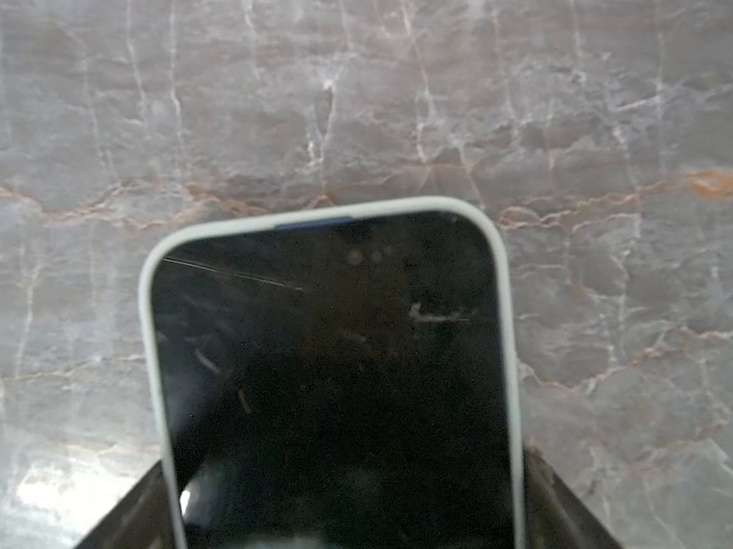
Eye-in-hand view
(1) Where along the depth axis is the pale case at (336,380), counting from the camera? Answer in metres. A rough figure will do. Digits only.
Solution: 0.09
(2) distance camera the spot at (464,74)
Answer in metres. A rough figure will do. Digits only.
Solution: 0.09
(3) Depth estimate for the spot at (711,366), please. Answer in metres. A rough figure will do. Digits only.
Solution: 0.10
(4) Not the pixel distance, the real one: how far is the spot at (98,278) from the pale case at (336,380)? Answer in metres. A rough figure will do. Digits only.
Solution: 0.06
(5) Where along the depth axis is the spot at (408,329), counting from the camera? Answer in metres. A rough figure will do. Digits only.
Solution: 0.09
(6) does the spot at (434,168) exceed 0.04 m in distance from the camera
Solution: yes
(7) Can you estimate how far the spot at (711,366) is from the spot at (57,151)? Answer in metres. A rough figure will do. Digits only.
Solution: 0.16
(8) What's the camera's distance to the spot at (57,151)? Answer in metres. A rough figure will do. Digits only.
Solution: 0.09
